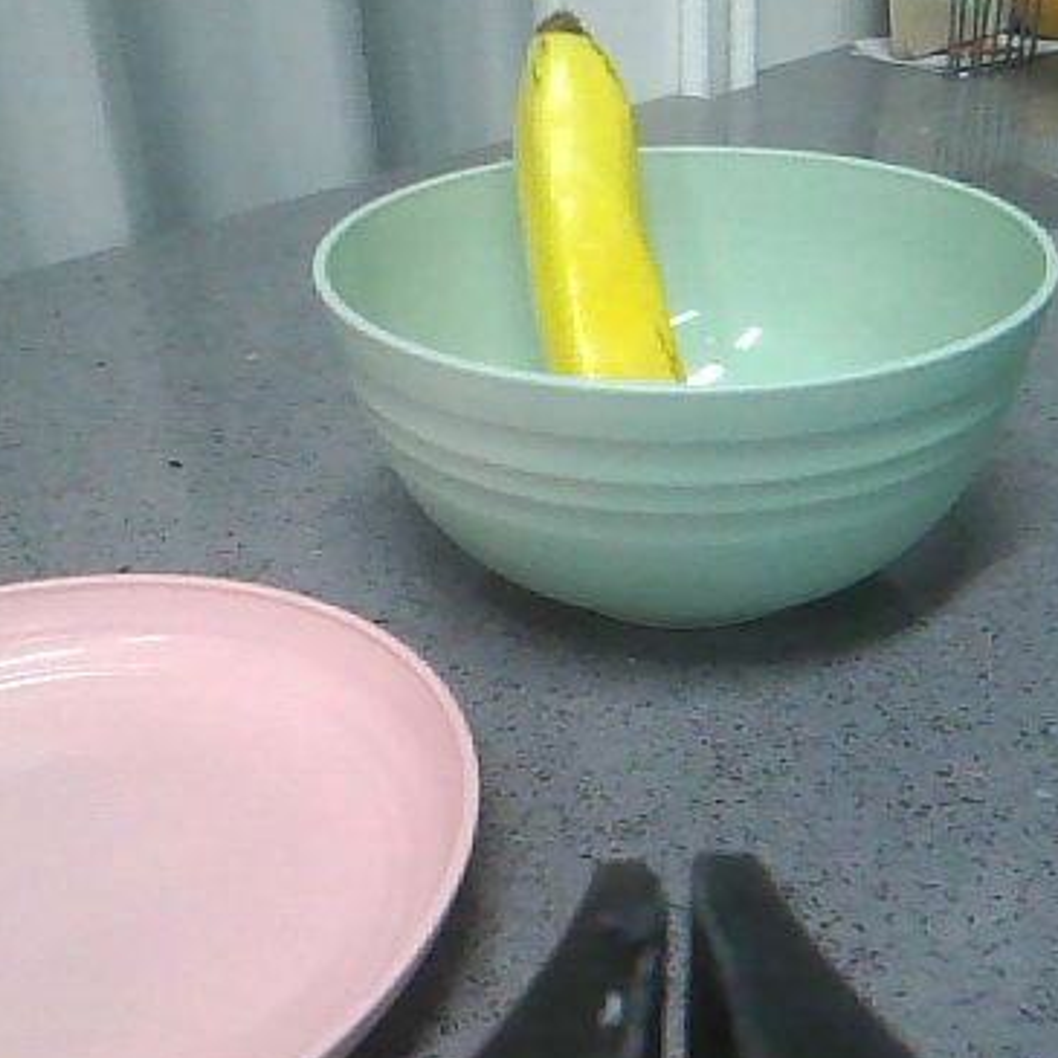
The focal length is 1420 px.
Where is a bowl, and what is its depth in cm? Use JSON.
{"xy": [859, 302], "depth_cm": 46.0}
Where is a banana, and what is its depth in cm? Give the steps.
Pixel: (595, 273)
Opposite edges: (523, 213), (643, 190)
Size in the image = √((643 − 523)² + (213 − 190)²) = 122 px
Physical size ≈ 3.8 cm
Depth = focal length × physical size ÷ size in the image = 1420 × 3.8 ÷ 122 = 44.2 cm
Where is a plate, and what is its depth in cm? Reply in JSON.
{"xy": [105, 853], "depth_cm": 31.6}
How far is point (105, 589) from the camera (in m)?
0.363
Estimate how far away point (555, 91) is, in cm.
43.2
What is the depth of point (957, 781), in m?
0.345
